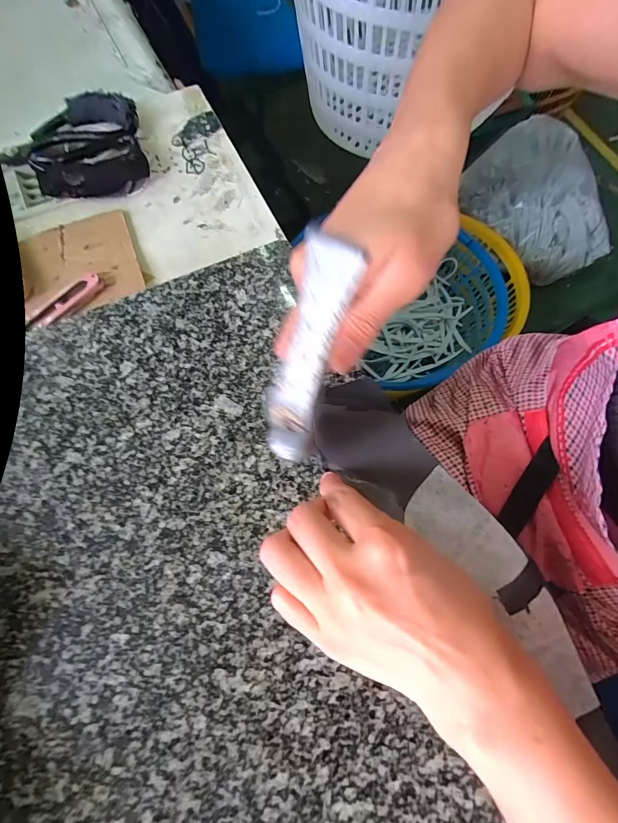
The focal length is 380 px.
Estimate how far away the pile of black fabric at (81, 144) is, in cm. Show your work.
Endpoints: (27, 160), (148, 160)
Real span: about 11.9 cm
Span in the image = 148 - 27 = 121 px
Depth = focal length * real span / span in the image = 380 * 11.9 / 121 = 37.4 cm
